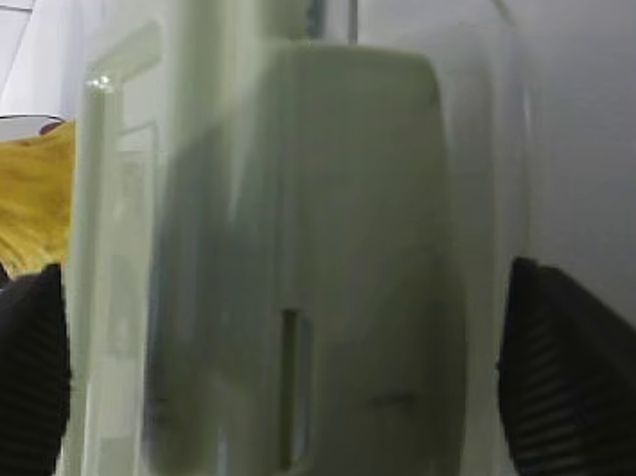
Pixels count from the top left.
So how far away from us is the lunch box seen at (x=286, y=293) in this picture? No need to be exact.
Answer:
~11 cm
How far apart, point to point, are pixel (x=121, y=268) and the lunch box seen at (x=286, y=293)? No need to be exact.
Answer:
~6 cm
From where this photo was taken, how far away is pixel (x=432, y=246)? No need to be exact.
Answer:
~12 cm
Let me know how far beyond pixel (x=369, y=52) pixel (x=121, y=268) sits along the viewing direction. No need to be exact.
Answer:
~4 cm
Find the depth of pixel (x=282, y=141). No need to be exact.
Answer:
~11 cm
